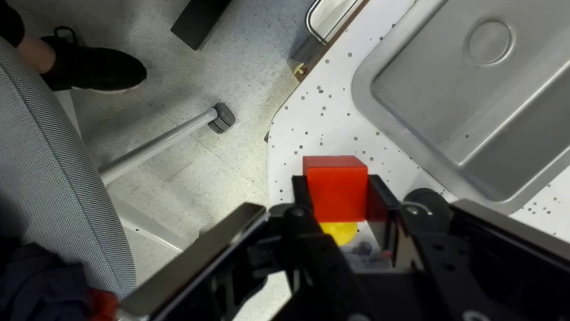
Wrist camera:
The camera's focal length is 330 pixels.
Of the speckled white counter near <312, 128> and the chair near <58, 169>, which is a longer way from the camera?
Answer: The chair
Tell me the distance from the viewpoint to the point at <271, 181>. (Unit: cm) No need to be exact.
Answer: 28 centimetres
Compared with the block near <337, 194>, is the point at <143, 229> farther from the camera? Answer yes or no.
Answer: Yes
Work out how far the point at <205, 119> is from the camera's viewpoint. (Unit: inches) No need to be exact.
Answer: 28 inches
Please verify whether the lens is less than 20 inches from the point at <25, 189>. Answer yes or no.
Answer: Yes
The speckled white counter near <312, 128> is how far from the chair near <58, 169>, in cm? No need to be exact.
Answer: 32 centimetres
